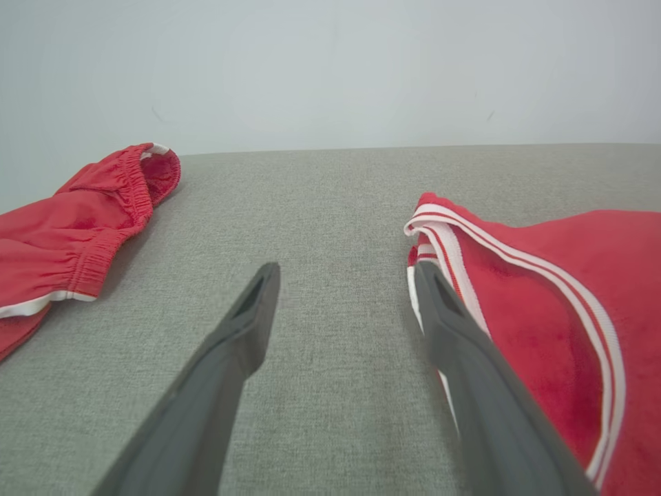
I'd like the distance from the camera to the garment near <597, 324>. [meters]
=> Roughly 0.156 m.
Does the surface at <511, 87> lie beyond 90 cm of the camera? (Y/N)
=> N.
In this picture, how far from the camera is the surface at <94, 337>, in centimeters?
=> Roughly 20.5 cm.
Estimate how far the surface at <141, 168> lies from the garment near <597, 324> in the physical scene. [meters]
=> Roughly 0.392 m.
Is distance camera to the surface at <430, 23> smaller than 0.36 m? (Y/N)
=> N.
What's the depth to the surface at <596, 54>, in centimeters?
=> Roughly 52.6 cm.
